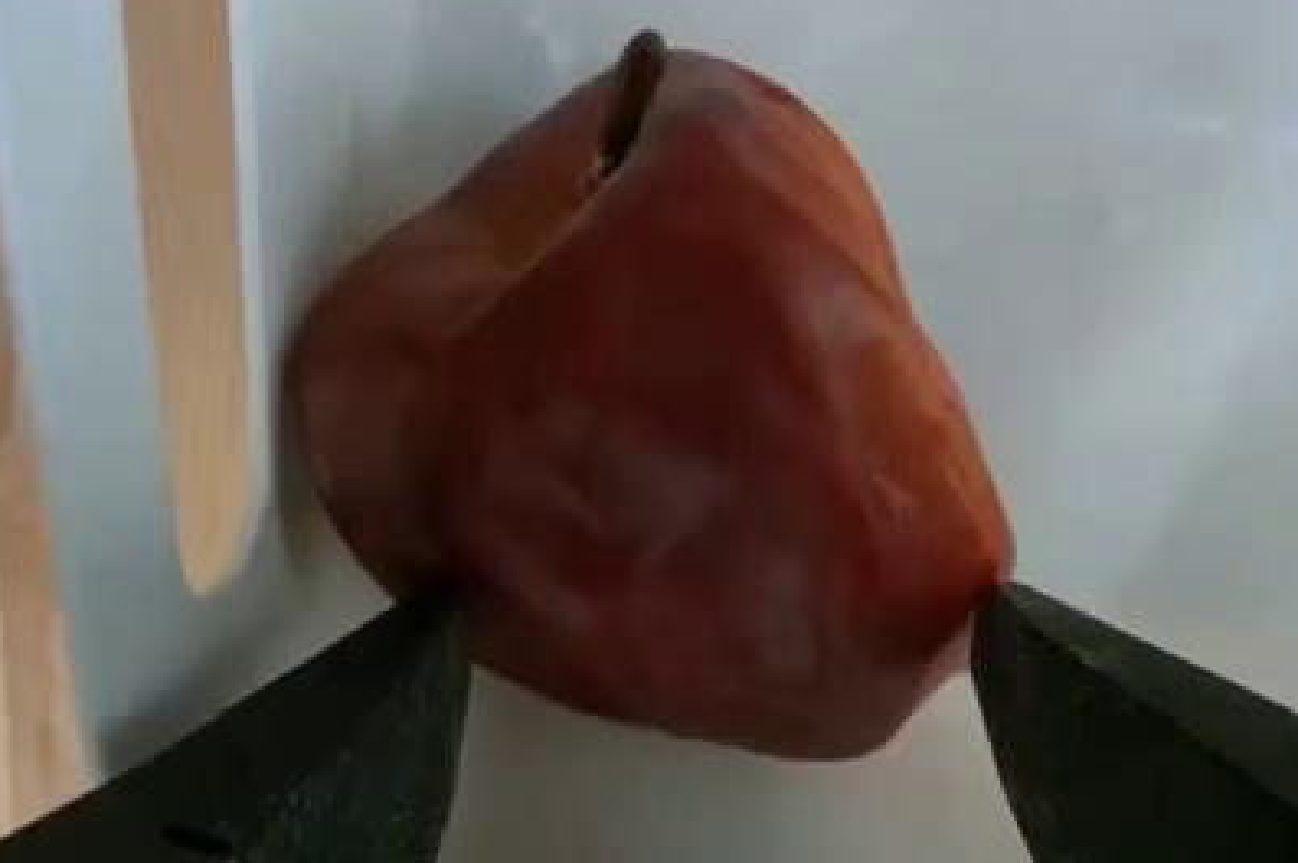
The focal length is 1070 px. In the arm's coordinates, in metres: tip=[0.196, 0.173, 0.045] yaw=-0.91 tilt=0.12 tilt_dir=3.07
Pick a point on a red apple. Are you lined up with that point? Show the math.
Red apple: pixel (668, 420)
Going straight down, the gripper lands at: (748, 635)
Offset right in the image: about -0.008 m
Offset up in the image: about 0.022 m
Image right, in the arm's axes = (cos(yaw), sin(yaw)) = (cos(-0.91), sin(-0.91)) = (0.614, -0.790)
Image up, in the arm's axes = (-sin(yaw), cos(yaw)) = (0.790, 0.614)
Move = offset right * image right + offset up * image up = -0.008 * (0.614, -0.790) + 0.022 * (0.790, 0.614) = (0.012, 0.020) m
New position = tip + move = (0.196, 0.173) + (0.012, 0.020) = (0.208, 0.193) m
Length of the move = sqrt(0.012^2 + 0.020^2) = 0.023 m
Lined up (within 0.02 m)? 0.023 >= 0.02, so no
